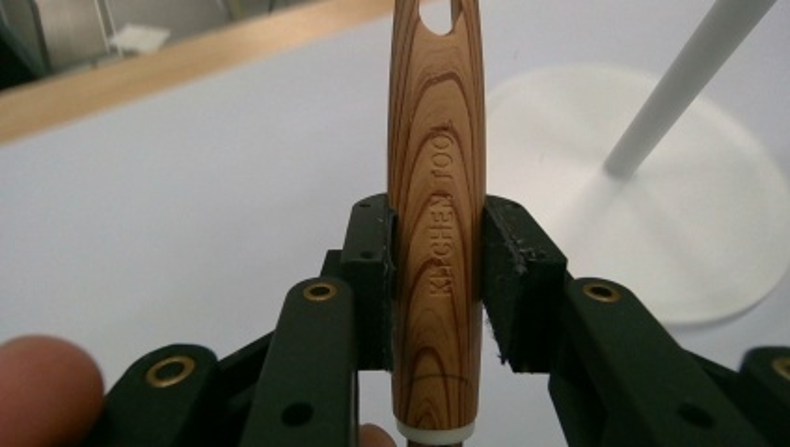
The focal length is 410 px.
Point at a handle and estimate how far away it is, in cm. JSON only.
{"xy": [436, 215], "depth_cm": 8.4}
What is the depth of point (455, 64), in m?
0.082
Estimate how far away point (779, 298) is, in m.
0.232
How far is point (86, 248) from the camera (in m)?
0.254
